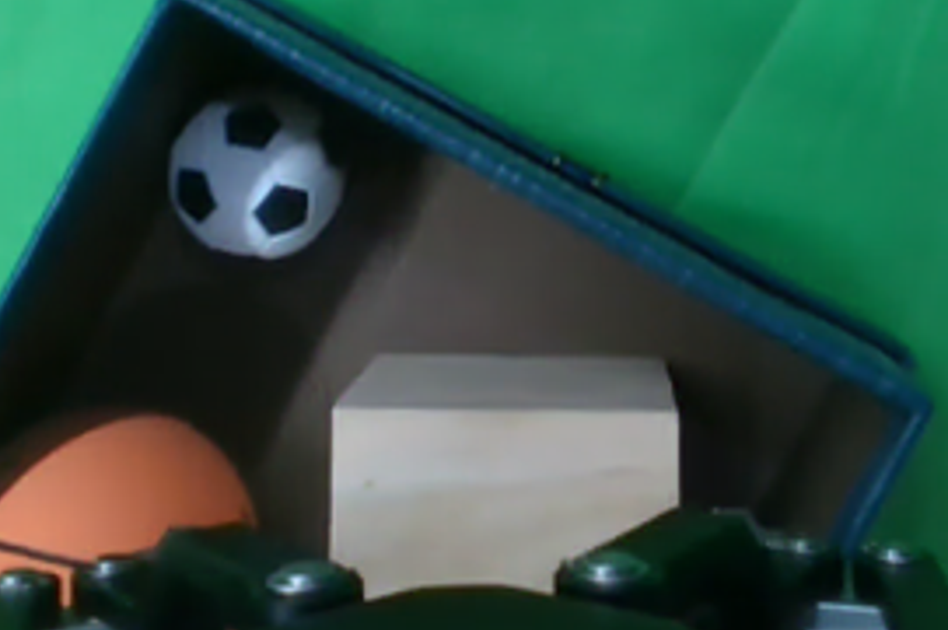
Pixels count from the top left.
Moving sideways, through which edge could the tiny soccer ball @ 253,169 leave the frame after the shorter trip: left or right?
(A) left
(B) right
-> (A)
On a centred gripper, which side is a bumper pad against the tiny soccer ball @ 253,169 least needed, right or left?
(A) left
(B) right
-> (B)
